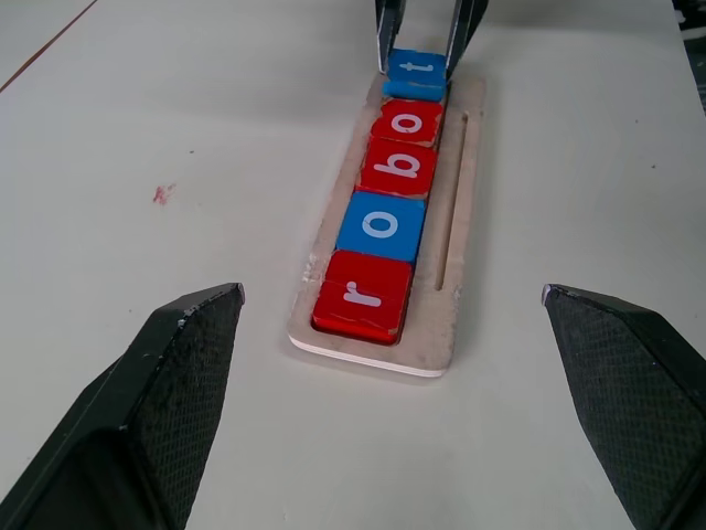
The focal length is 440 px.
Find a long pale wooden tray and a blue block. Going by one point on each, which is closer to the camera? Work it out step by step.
Long pale wooden tray: pixel (423, 352), depth ≈ 15.0 cm
Blue block: pixel (381, 225), depth ≈ 17.4 cm
Comparison: 15.0 < 17.4
Closer to the camera: long pale wooden tray
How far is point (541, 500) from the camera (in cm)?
12.8
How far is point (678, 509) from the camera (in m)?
0.063
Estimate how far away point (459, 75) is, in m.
0.236
